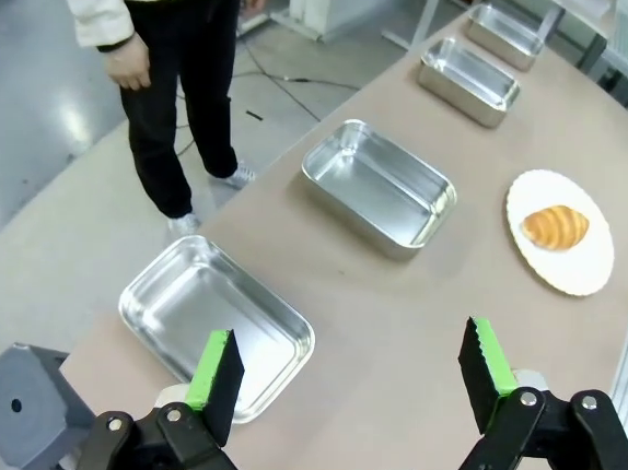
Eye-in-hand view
How far is the point at (15, 312) from me, looking through this camera? Use m. Answer: 1.24 metres
How far is the point at (311, 307) from me, looking through this camera? Use m. Answer: 0.46 metres
How far is the point at (12, 6) from me, looking through this camera? Use m. Answer: 2.16 metres
How far is the point at (498, 439) from me, looking through this camera? Use m. Answer: 0.08 metres
How far is the point at (241, 151) from me, looking through this camera? Use m. Answer: 1.68 metres
